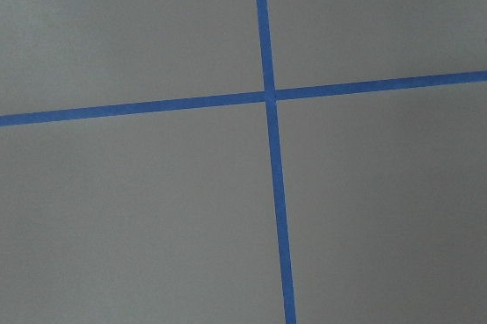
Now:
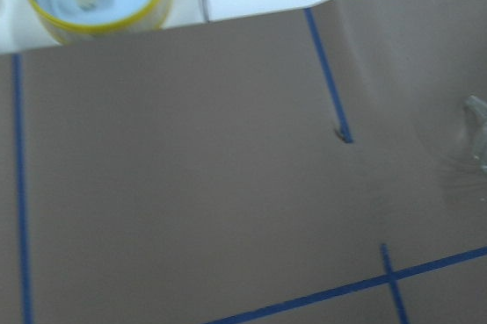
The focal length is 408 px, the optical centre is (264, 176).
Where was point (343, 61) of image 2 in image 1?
out of view
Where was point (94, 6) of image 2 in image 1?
out of view
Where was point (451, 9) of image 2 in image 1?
out of view
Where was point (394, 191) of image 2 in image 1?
out of view
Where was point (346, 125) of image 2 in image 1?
out of view
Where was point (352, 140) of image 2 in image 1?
out of view
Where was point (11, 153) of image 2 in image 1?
out of view
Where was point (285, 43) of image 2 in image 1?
out of view
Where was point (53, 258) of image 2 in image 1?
out of view
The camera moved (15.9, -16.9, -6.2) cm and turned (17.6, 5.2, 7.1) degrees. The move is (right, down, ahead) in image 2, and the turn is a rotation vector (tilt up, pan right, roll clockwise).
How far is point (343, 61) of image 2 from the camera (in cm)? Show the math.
Same point in image 1: out of view, so can't triangulate
Estimated depth ≈ 58.5 cm
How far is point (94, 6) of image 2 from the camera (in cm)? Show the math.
Same point in image 1: out of view, so can't triangulate
Estimated depth ≈ 58.6 cm
